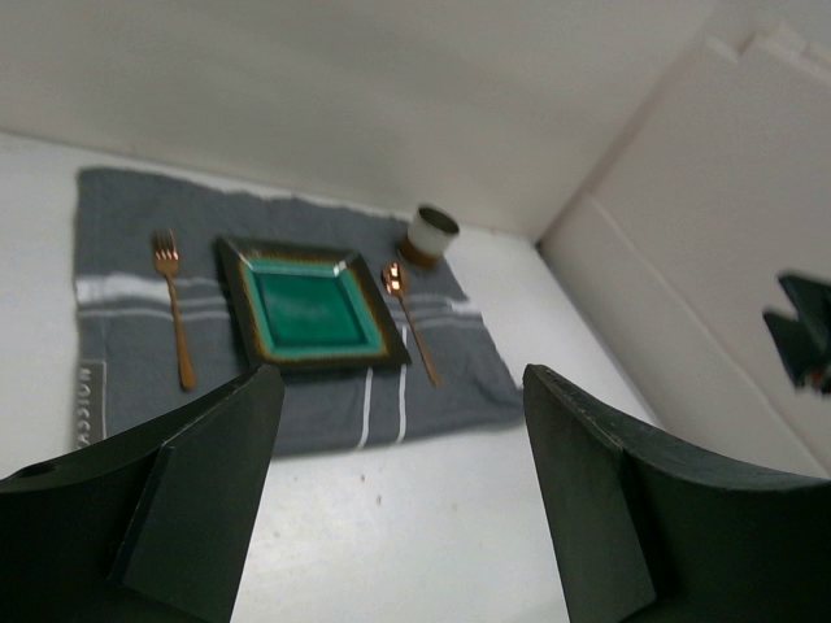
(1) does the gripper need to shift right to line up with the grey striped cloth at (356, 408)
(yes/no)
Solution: no
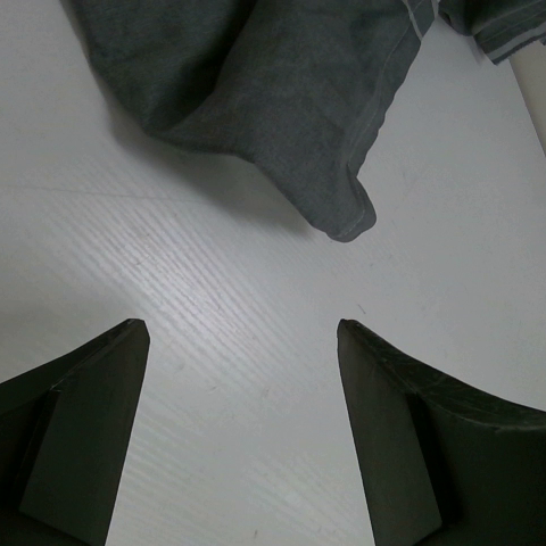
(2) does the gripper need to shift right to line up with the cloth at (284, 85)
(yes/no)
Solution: yes
